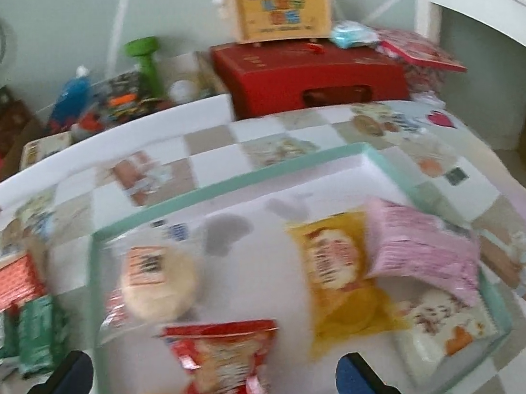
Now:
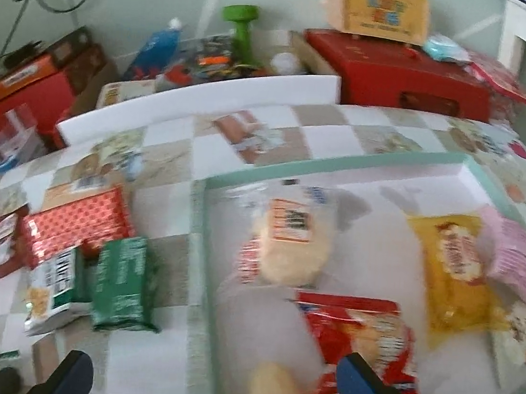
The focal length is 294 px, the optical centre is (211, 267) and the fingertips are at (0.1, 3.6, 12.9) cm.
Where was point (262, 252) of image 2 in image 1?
[124, 298]
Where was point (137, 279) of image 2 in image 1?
[46, 332]
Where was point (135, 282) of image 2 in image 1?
[45, 335]
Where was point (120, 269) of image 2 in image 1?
[34, 326]
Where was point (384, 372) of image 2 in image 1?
out of view
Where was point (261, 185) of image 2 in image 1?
[134, 231]
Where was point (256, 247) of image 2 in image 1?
[118, 295]
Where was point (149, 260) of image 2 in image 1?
[56, 314]
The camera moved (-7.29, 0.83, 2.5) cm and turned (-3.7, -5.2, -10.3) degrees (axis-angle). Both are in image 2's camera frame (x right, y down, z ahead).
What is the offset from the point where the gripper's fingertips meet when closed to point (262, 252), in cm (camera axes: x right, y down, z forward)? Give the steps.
Match in image 1: (124, 298)
Lens distortion: small
Corrected for the turn = (124, 298) rotated by (3.7, 5.2, 10.3) degrees = (150, 265)
Parallax in x = 150 - 262 = -112 px
Pixels from centre = 150 - 211 = -61 px
Depth = (focal length * move right - pixels from centre * move ahead) / parallax = (294 * (-7.29) - (-61) * 2.5) / (-112) = (-2143.26 - (-152.5)) / (-112) = -1990.76 / (-112) = 17.8 cm
Right of the camera = (x - centre x) * depth / focal length = (262 - 211) * 17.8 / 294 = 3.1 cm
Down from the camera = (y - centre y) * depth / focal length = (252 - 267) * 17.8 / 294 = -0.9 cm
Offset = (right, down, depth) - fingertips = (3.1, -0.9, 17.8) - (0.1, 3.6, 12.9) = (3.0, -4.5, 4.9) cm
Between the fingers? no
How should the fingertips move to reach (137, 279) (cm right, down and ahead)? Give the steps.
Match in image 1: (46, 332)
Lens distortion: too large to triangulate
Depth ≈ 20.6 cm
Right of the camera = (x - centre x) * depth / focal length = (137 - 211) * 20.6 / 294 = -5.2 cm
Down from the camera = (y - centre y) * depth / focal length = (279 - 267) * 20.6 / 294 = 0.8 cm
Offset = (right, down, depth) - fingertips = (-5.2, 0.8, 20.6) - (0.1, 3.6, 12.9) = (-5.3, -2.8, 7.7) cm
Between the fingers? no
